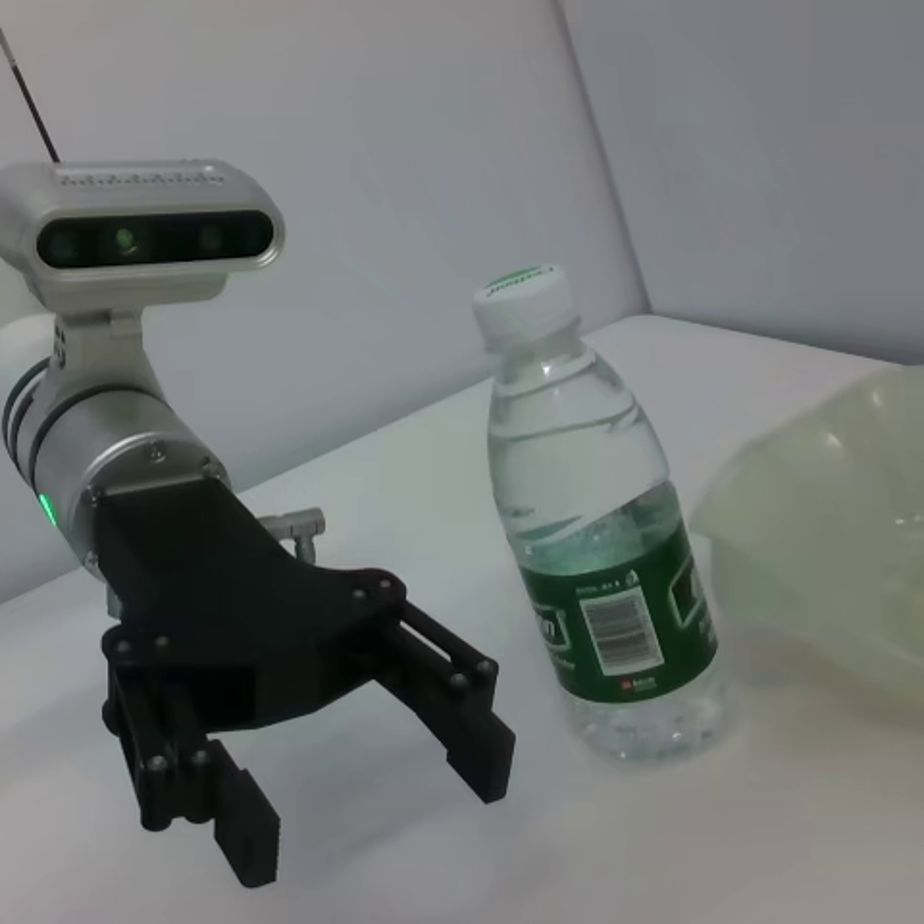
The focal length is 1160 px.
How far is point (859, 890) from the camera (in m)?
0.339
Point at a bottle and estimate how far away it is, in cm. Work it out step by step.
Position in the image: (597, 520)
Edge pixels: (516, 274), (667, 757)
Span in the image = √((667 - 516)² + (757 - 274)²) = 506 px
Real span ≈ 18.0 cm
Distance = focal length × real span / span in the image = 1160 × 18.0 / 506 = 41.3 cm
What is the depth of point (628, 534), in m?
0.386
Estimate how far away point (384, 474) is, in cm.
77.6
